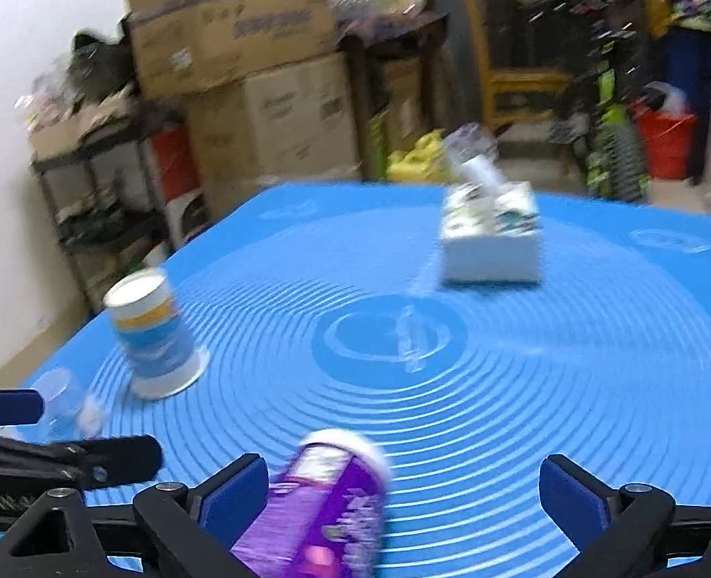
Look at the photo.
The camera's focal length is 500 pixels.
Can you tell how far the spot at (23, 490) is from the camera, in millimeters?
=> about 120 millimeters
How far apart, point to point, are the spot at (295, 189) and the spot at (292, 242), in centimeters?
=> about 20.4 centimeters
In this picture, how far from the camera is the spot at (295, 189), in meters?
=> about 0.766 meters
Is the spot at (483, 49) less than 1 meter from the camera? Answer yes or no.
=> no
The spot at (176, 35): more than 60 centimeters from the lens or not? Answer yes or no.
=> yes
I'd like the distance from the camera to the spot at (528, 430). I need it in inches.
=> about 11.4 inches
